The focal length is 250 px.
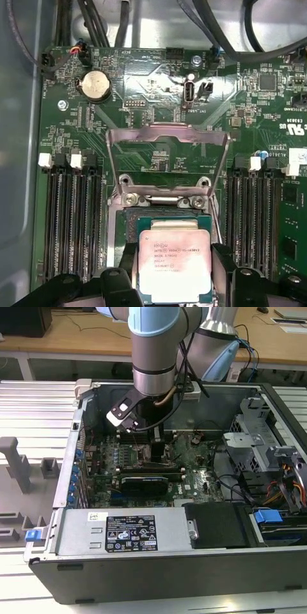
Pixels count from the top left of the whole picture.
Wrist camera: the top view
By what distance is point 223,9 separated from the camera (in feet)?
0.654

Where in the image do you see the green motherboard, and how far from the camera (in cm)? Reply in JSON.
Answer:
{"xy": [148, 83], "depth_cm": 18.3}

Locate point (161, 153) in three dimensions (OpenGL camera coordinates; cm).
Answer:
(0.6, 0.0, -17.9)

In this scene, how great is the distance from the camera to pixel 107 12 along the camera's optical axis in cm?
20.5

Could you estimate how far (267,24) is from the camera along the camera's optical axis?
0.197m

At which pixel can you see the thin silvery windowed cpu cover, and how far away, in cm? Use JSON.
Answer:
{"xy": [168, 133], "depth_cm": 18.0}

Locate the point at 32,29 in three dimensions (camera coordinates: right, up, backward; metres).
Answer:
(-0.082, 0.085, -0.175)

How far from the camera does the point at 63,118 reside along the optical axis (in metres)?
0.183

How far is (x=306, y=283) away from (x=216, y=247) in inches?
2.03

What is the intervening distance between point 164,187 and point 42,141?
0.093m

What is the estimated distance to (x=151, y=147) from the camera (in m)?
0.180

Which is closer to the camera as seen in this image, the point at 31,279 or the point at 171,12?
the point at 31,279

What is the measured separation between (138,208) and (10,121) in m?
0.095

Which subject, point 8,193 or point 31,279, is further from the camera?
point 31,279

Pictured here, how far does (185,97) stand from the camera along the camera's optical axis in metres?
0.173

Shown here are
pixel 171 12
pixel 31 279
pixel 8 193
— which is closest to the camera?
pixel 8 193

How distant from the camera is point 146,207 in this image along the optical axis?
0.171 metres

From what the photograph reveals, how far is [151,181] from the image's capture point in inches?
7.02

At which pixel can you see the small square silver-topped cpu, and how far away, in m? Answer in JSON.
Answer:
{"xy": [176, 262], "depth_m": 0.152}

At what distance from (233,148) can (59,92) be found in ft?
0.429
